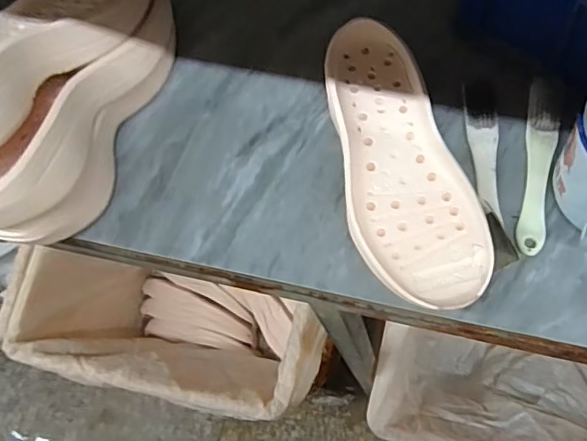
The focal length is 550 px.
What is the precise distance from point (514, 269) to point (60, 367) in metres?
0.775

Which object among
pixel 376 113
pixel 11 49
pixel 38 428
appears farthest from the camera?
pixel 38 428

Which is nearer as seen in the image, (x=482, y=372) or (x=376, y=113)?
(x=376, y=113)

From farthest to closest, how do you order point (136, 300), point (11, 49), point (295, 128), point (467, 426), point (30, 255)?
point (136, 300)
point (30, 255)
point (467, 426)
point (295, 128)
point (11, 49)

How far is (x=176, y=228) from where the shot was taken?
0.477 meters

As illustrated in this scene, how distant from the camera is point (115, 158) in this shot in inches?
20.15

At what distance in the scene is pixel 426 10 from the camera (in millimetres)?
518

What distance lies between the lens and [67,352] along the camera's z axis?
3.213 feet

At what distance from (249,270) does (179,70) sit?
21.0 centimetres

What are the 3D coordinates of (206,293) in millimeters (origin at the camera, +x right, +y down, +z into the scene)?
(-177, 158, 1250)

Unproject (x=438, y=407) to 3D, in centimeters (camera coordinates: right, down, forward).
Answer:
(24.6, 31.6, 89.4)

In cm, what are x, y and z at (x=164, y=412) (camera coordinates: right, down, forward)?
(-29.5, 46.2, 140.8)

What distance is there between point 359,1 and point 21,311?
0.754m

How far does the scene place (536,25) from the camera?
0.415m

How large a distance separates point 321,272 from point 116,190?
0.190 metres

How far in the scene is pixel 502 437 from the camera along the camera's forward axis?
0.802 meters

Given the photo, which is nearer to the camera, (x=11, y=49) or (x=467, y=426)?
(x=11, y=49)

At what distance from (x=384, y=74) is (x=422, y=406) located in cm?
62.4

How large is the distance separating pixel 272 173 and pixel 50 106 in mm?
163

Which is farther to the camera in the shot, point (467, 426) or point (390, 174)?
point (467, 426)

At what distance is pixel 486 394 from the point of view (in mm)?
1011

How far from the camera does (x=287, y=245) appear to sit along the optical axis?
1.483 ft

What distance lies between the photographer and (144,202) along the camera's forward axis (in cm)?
49.5
